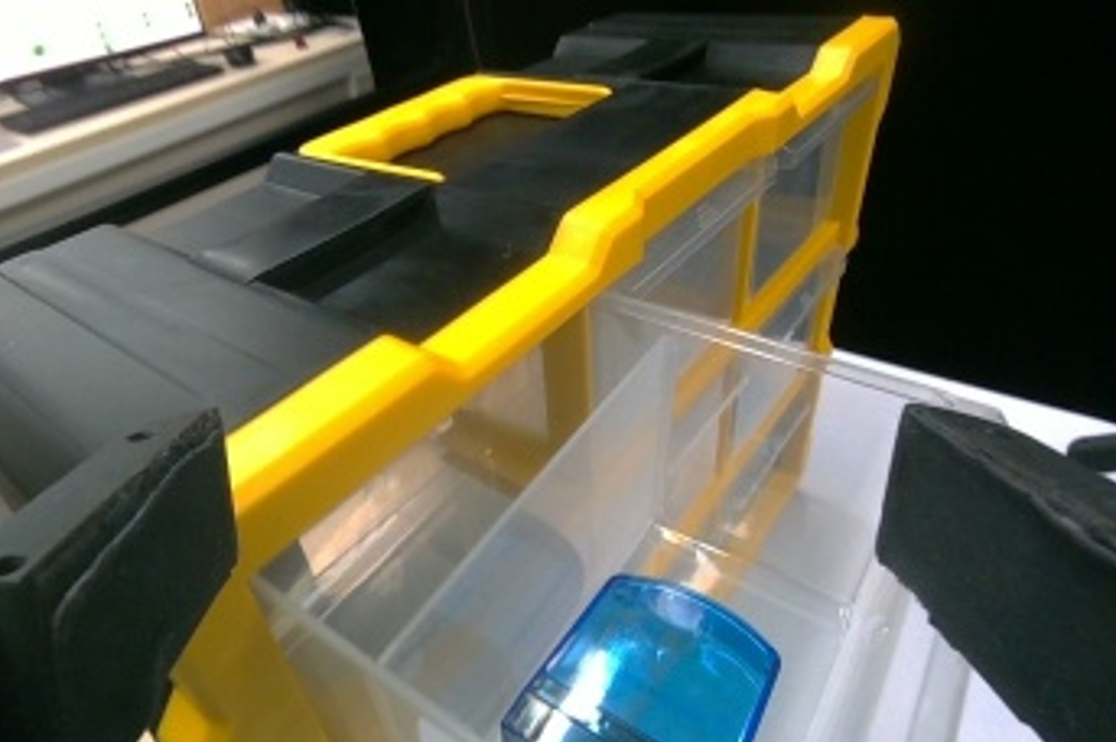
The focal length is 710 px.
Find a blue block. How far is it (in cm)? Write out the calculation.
Position in the image: (642, 685)
Edge pixels: (547, 658), (754, 738)
Size in pixels = √((754 - 547)² + (738 - 658)²) = 222 px
Physical size ≈ 5.1 cm
Distance = focal length × physical size / size in pixels = 710 × 5.1 / 222 = 16.3 cm
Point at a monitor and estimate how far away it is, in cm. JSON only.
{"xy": [40, 37], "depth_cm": 140.3}
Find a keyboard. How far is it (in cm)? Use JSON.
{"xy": [102, 96], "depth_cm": 135.0}
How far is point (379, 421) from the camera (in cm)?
14.0
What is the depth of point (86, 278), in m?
0.194
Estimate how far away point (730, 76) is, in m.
0.318
